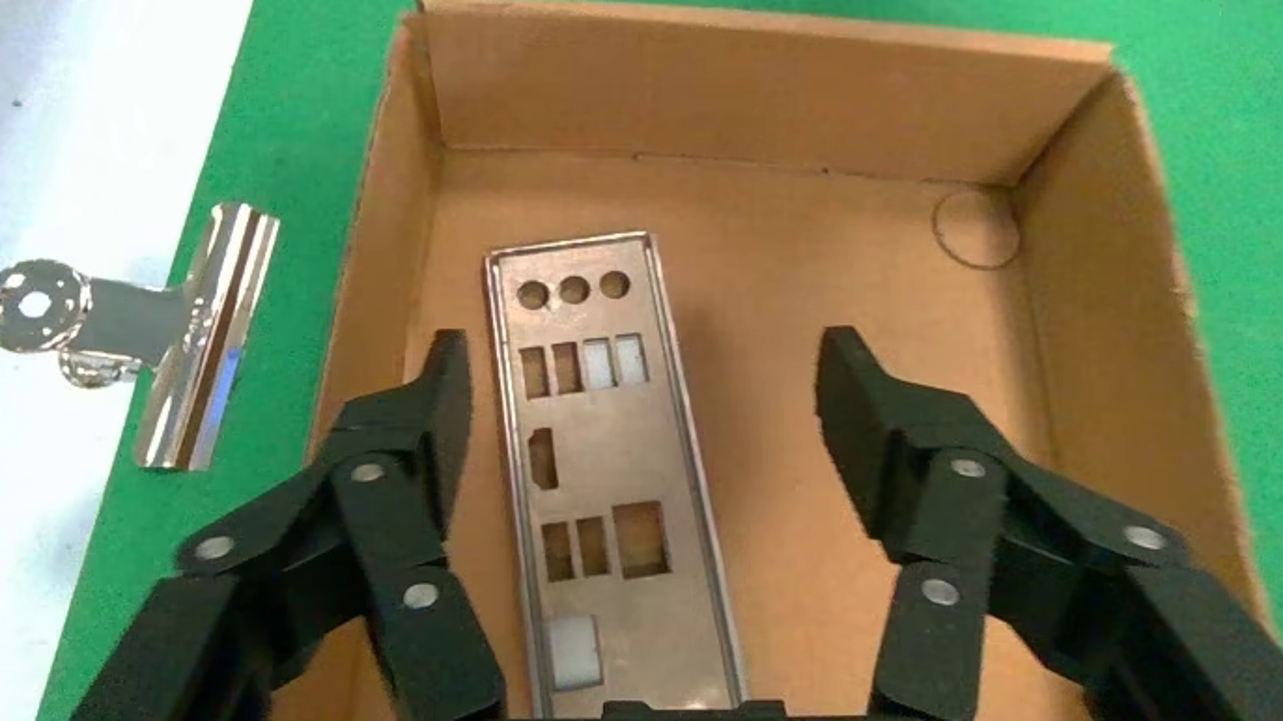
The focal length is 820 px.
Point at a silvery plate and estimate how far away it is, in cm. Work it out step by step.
Location: (600, 462)
Edge pixels: (510, 492), (703, 466)
Span in pixels = sqrt((703 - 510)**2 + (492 - 466)**2) = 195 px
Real span ~ 4.9 cm
Depth = focal length * real span / span in pixels = 820 * 4.9 / 195 = 20.6 cm
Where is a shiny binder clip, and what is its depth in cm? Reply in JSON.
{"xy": [142, 335], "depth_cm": 20.9}
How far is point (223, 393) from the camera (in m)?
0.211
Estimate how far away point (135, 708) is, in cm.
7.8
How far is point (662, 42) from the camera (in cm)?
20.4
